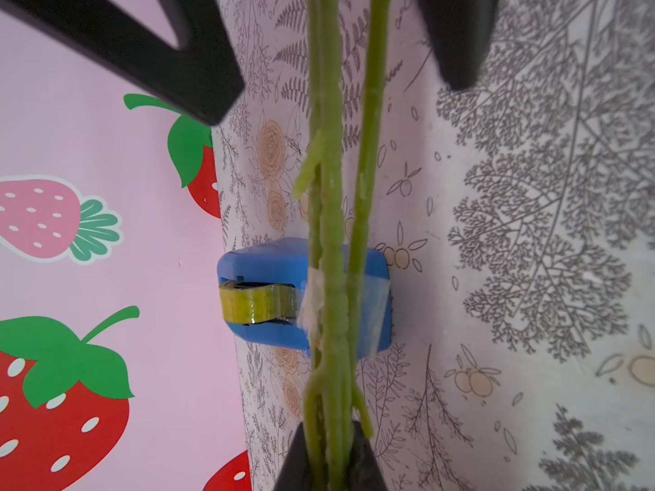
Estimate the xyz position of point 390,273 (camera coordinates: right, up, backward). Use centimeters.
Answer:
(3.1, -1.3, -14.9)

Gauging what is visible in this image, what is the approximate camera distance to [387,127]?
0.459ft

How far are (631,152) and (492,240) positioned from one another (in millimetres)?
42

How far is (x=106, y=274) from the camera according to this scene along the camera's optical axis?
284 mm

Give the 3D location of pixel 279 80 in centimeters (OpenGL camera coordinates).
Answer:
(-3.0, 9.8, -20.0)

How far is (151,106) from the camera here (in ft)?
1.01

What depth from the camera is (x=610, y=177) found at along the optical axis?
0.08 m

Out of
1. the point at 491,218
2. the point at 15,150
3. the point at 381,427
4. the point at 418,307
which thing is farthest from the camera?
the point at 15,150

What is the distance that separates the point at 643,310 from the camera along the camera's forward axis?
8.2 centimetres

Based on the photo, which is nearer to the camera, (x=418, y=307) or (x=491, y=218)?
(x=491, y=218)

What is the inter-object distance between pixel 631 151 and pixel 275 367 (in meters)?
0.27

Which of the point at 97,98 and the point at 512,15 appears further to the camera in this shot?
the point at 97,98

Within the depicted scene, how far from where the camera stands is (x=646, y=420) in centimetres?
8.3

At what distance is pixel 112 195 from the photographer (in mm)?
286

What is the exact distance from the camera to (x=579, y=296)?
0.303 feet

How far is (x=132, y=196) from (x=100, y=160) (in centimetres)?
3.7

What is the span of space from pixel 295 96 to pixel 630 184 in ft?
0.54

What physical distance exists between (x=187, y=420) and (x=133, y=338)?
9.9cm

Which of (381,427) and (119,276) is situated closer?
(381,427)

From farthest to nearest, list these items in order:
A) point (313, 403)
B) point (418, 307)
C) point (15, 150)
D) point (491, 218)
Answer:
1. point (15, 150)
2. point (418, 307)
3. point (491, 218)
4. point (313, 403)

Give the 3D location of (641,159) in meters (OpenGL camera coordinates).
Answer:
(0.083, 0.021, -0.079)

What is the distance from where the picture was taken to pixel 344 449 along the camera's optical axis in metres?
0.08

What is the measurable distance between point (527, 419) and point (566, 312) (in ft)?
0.14
